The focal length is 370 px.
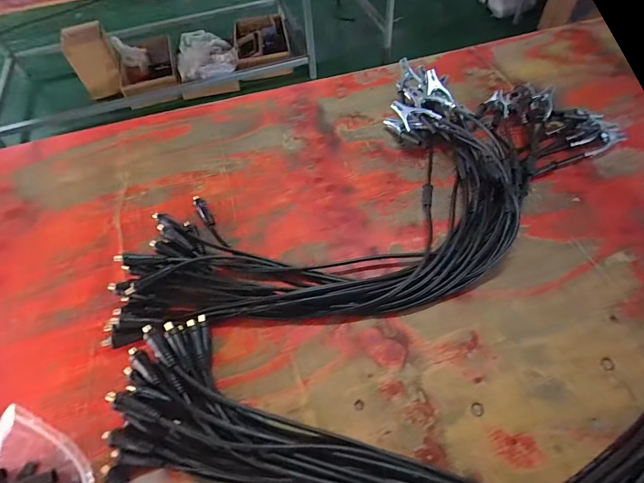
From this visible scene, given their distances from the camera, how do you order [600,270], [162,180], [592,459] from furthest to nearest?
[162,180] → [600,270] → [592,459]

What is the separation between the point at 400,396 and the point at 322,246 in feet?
1.089

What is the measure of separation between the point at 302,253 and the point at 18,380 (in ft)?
1.933

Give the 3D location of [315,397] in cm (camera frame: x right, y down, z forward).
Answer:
(-1.1, 26.5, 62.1)

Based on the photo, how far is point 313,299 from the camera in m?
0.715

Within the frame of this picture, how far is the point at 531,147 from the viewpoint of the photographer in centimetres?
89.3

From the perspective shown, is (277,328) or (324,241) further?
(324,241)

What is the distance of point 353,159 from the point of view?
92.7 centimetres

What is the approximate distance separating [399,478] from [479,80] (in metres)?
1.057

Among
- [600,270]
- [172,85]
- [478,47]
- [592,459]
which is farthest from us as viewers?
[172,85]

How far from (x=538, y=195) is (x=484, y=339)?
1.317ft

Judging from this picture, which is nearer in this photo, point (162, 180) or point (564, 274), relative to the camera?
point (564, 274)

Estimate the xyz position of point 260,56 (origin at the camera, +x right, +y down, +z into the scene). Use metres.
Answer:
(-0.428, -1.285, 2.535)

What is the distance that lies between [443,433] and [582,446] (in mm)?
202

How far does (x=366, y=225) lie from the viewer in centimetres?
82.8

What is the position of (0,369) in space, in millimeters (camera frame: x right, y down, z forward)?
(-620, 246, 702)

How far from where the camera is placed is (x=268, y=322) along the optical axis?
71.1 cm

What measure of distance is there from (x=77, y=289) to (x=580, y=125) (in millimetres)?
1279

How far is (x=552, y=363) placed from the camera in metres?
0.617

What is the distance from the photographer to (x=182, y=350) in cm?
62.9

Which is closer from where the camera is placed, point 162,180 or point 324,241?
point 324,241

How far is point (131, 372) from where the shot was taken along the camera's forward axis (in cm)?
63.8

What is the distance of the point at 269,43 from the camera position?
258.8 cm
